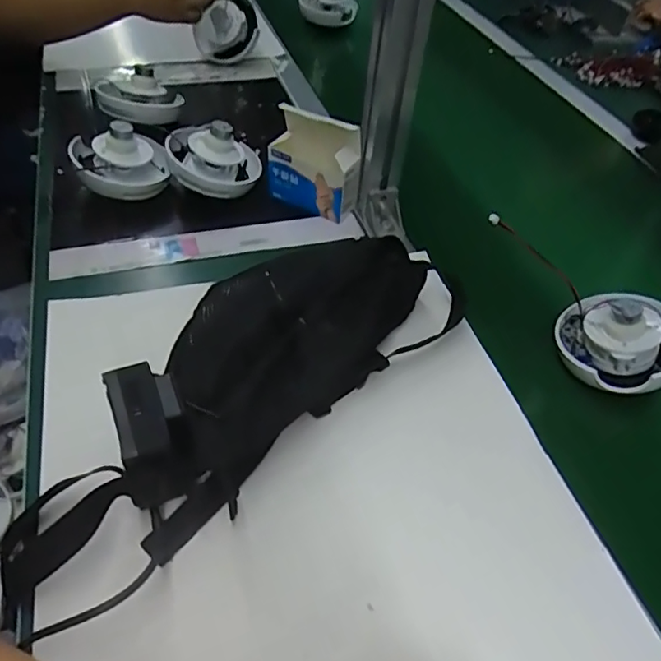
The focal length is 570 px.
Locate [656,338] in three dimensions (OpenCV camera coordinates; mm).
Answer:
(270, 6, 469)

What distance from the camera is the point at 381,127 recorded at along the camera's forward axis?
0.55 metres

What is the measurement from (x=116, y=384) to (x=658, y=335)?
0.43 metres

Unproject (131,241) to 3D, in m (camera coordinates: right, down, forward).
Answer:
(-0.205, -0.092, 0.582)

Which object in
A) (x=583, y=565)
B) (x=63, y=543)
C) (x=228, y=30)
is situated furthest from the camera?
(x=228, y=30)

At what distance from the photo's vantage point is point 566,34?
3.380ft

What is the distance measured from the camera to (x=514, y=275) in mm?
1095

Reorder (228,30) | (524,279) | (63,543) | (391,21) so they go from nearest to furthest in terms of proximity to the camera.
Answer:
(63,543)
(391,21)
(228,30)
(524,279)

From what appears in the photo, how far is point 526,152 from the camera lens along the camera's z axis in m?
1.09

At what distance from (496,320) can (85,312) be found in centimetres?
81.0

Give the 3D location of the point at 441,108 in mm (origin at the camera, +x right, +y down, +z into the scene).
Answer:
(193, -385, 985)

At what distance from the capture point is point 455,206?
1152 mm

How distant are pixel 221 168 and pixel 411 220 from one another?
0.62 meters

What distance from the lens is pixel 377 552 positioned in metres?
0.40

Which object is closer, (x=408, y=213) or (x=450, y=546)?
(x=450, y=546)

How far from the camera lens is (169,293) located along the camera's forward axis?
54.2cm

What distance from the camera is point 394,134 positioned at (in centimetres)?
55.9

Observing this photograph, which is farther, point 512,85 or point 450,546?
point 512,85

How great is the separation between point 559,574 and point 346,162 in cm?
41.9

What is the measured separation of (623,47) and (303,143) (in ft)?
2.47

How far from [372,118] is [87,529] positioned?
429 mm

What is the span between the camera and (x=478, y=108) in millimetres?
1009

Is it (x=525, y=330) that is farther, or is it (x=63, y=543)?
(x=525, y=330)
